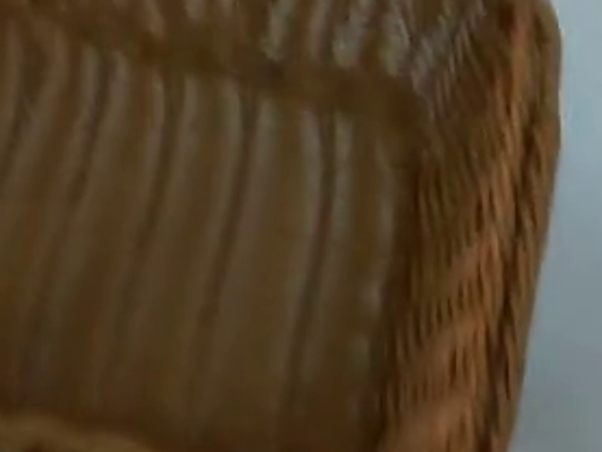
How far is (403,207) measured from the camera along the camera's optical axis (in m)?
0.495

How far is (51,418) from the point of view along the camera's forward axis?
0.451 m

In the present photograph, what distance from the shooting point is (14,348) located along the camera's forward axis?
46.1 centimetres

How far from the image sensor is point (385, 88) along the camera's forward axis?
19.33 inches

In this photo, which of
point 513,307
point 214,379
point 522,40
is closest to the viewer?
point 513,307

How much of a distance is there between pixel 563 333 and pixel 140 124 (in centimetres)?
17.9

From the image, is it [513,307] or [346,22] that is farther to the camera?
[346,22]

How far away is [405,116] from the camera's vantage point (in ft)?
1.628

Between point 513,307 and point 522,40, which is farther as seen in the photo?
point 522,40

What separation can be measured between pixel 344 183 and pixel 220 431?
0.354 feet

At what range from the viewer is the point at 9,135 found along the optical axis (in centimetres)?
49.2

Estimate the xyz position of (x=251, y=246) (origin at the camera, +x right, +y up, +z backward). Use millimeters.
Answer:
(-18, -8, -489)

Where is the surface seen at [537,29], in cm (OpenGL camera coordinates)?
(7.3, 6.0, -42.0)

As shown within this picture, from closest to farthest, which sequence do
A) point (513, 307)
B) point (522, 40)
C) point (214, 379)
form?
point (513, 307) < point (522, 40) < point (214, 379)

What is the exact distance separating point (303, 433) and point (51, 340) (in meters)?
0.095

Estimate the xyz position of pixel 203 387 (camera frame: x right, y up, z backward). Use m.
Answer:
(-0.035, -0.057, -0.464)

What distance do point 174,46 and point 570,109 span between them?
0.171 metres

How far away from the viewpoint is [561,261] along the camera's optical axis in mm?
524

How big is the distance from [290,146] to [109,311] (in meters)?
0.095

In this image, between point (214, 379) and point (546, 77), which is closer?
point (546, 77)

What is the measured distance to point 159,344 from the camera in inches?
18.48

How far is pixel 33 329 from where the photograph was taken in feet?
1.526

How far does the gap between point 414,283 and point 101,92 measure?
0.458 feet
